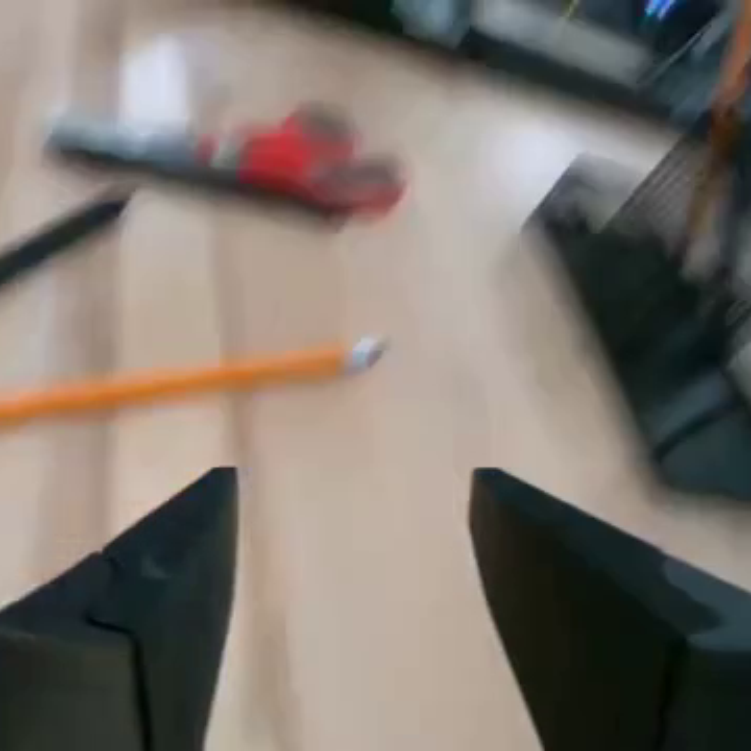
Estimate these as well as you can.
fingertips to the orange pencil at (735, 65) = 0.23 m to the right / 0.09 m up / 0.30 m forward
